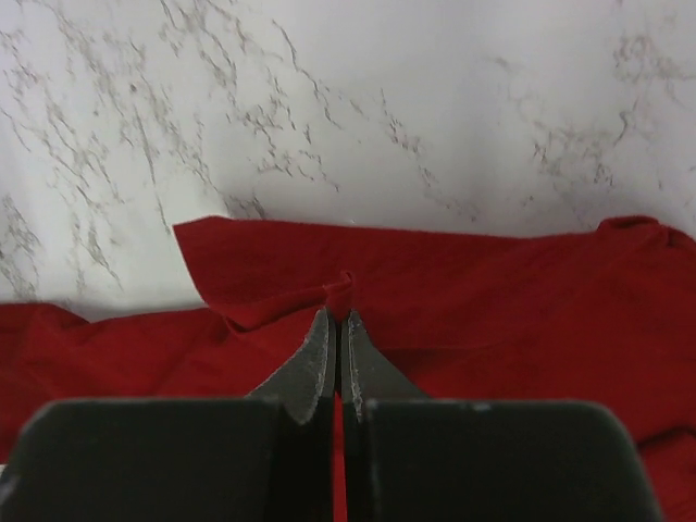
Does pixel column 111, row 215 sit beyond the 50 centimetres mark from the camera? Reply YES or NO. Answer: NO
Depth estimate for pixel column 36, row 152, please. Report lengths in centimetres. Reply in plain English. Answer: From the viewpoint of this photo, pixel column 36, row 152 is 31.4 centimetres away.
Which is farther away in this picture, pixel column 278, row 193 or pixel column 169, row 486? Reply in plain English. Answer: As for pixel column 278, row 193 and pixel column 169, row 486, the farther away is pixel column 278, row 193.
